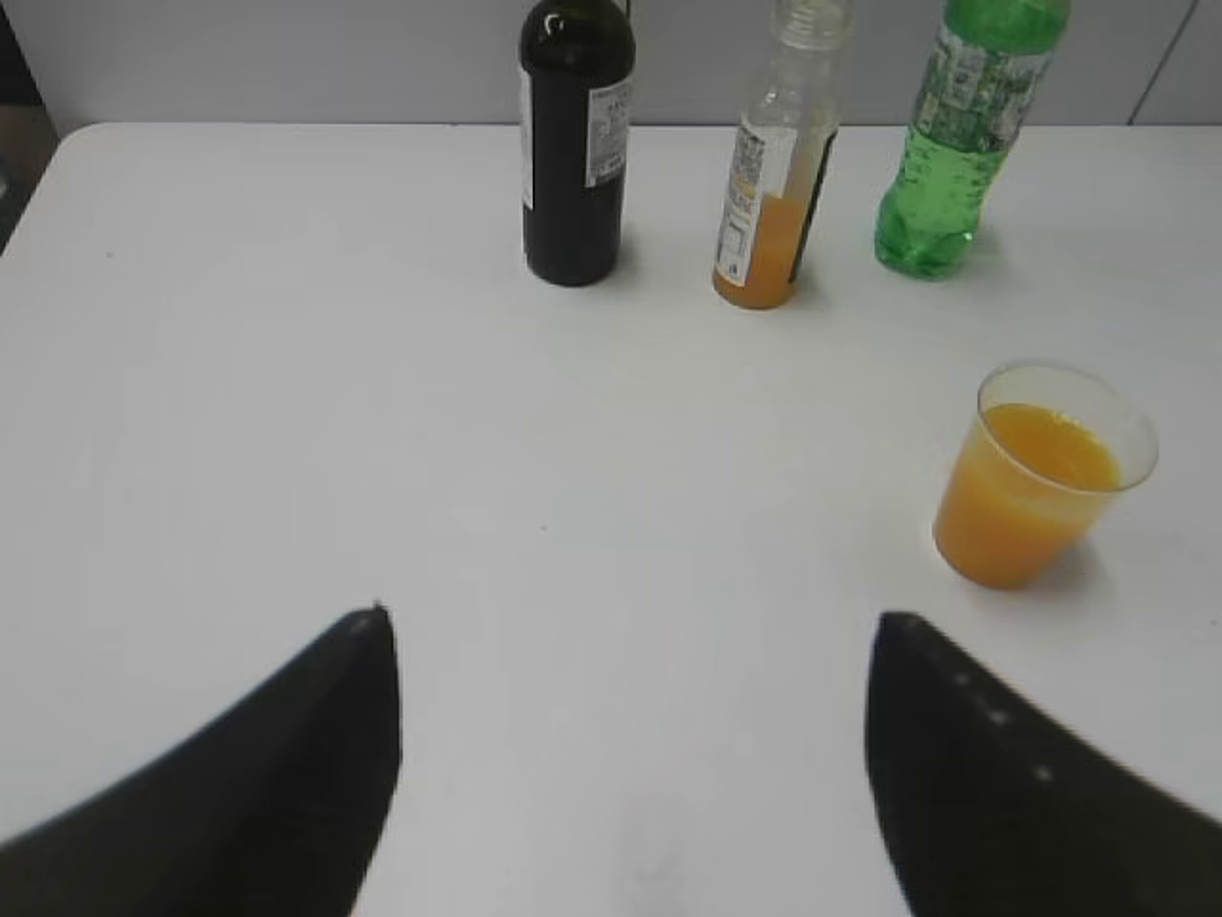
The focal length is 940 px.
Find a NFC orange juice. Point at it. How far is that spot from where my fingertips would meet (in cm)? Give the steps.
Where the fingertips would meet: at (632, 703), depth: about 12.0 cm
NFC orange juice: at (1033, 478), depth: about 38.1 cm
Forward = object depth - fingertip depth = 38.1 - 12.0 = 26.1 cm
Right of the fingertips: about 16.7 cm
Down from the fingertips: about -1.4 cm
Total distance = sqrt(forward^2 + right^2 + down^2) = sqrt(26.1^2 + 16.7^2 + (-1.4)^2) = 31.0 cm
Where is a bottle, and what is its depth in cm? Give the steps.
Position in the image: (990, 58)
Opposite edges: (915, 112), (1011, 144)
Size in pixels = sqrt((1011 - 915)^2 + (144 - 112)^2) = 101 px
True size: about 5.5 cm
Distance from the camera = focal length * true size / size in pixels = 940 * 5.5 / 101 = 51.2 cm
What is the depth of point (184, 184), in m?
0.612
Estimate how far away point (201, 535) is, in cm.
43.7
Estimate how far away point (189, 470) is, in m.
0.461
